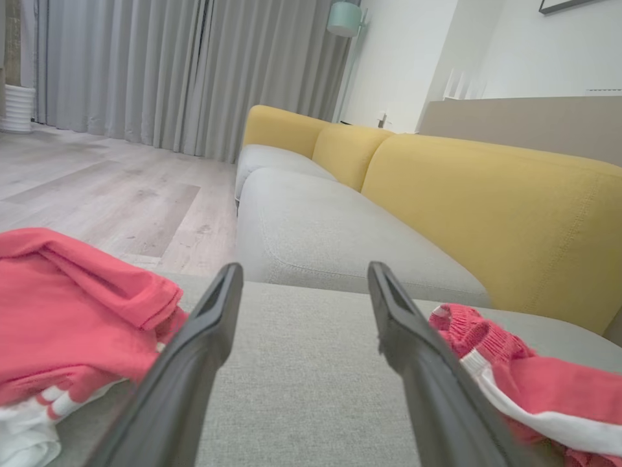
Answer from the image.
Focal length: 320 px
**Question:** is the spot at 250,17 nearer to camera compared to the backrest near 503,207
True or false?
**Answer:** False.

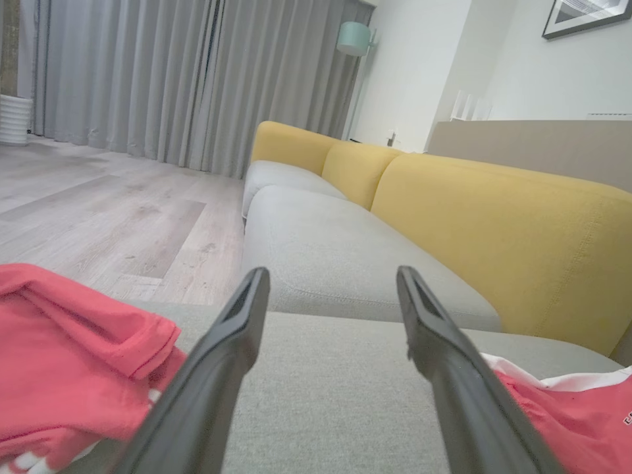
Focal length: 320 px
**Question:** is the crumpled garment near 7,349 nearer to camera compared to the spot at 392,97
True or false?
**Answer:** True.

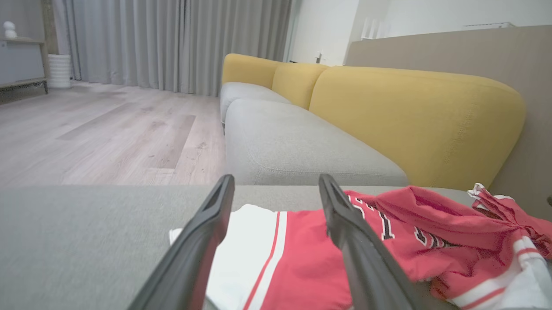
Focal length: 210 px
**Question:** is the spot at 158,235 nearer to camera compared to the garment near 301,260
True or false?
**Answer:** False.

